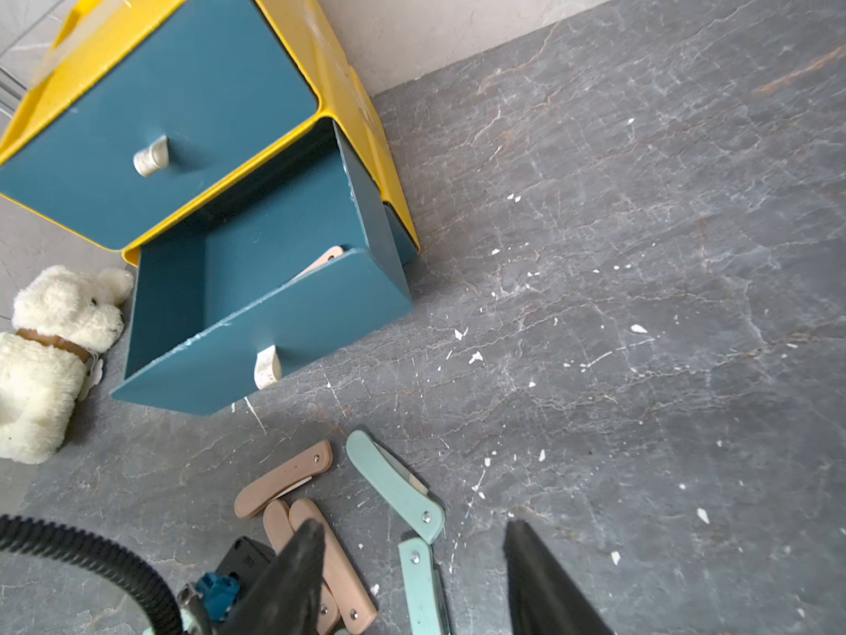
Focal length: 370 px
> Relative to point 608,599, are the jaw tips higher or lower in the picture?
higher
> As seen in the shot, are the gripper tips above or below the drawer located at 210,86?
below
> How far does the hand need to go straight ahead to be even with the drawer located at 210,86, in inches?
6.5 in
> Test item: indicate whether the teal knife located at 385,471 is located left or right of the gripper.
left
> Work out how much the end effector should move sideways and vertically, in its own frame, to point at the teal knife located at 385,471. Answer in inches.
left: 1.0 in and down: 4.9 in
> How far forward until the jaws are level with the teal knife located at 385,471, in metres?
0.137 m
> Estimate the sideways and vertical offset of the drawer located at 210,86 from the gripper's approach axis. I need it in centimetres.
left: 11.2 cm and up: 10.8 cm
